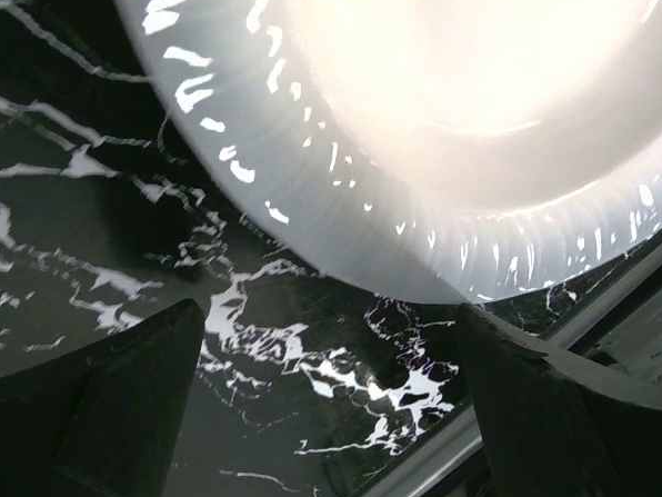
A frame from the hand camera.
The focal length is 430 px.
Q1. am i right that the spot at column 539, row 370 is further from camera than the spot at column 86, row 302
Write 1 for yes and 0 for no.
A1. 0

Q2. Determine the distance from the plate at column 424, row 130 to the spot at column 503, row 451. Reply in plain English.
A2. The 3D distance between the plate at column 424, row 130 and the spot at column 503, row 451 comes to 0.097 m.

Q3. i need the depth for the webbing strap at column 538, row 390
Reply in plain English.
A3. I can't see the webbing strap here.

